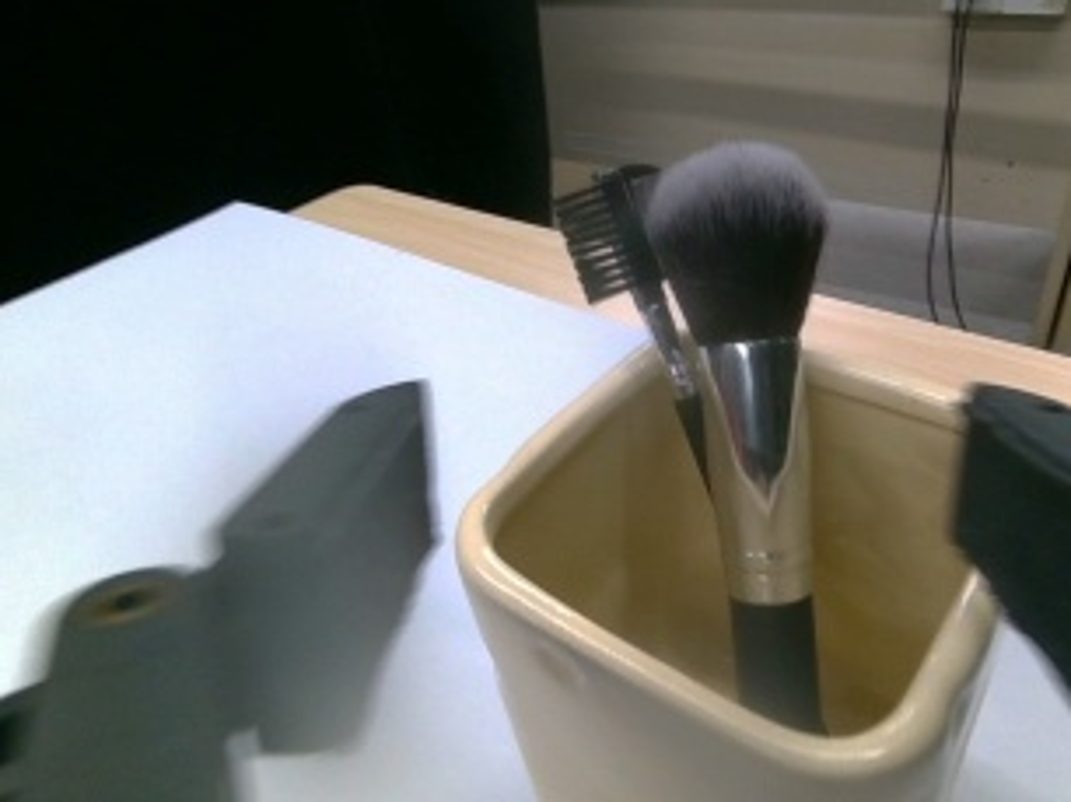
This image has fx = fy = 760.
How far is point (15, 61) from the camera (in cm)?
85.1
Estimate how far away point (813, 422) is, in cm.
16.1
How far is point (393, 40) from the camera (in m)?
1.268
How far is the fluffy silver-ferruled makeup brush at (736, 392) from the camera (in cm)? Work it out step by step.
True size ≈ 10.5 cm
Edges: (736, 145), (736, 677)
Size in pixels = 677 − 145 = 532 px
Distance = focal length × true size / size in pixels = 760 × 10.5 / 532 = 15.0 cm
